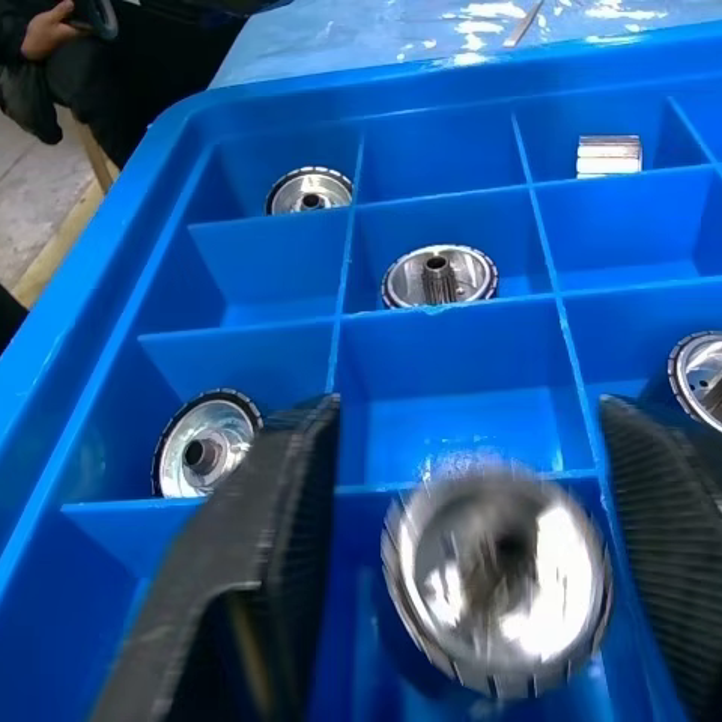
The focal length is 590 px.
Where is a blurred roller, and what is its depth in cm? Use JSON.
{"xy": [494, 579], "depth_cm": 9.0}
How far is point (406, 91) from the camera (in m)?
0.19
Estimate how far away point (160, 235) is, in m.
0.17
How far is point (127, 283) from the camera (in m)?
0.15
